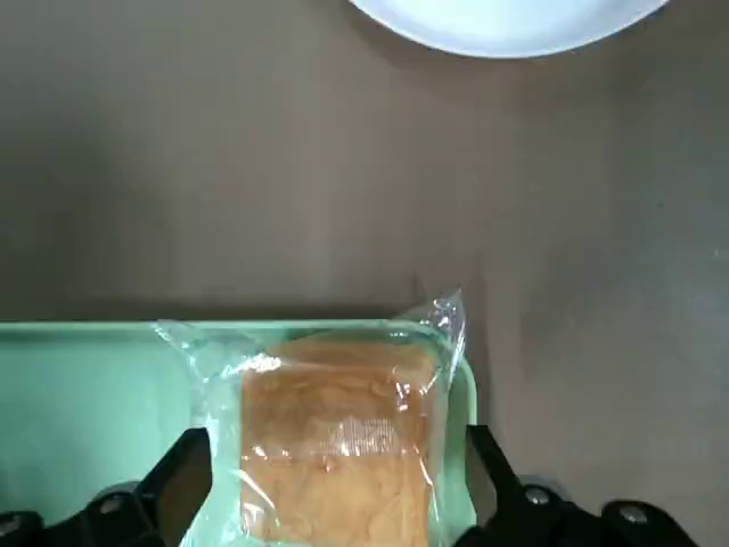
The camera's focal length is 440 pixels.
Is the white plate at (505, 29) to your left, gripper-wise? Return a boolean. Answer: false
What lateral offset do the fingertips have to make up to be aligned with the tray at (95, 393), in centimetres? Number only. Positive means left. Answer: 12.3
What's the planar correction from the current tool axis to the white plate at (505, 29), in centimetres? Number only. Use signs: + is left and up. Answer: -6.5, 15.2
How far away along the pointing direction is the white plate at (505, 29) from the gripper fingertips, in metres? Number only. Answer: 0.042
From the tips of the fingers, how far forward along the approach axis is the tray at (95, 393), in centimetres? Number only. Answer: 5.6
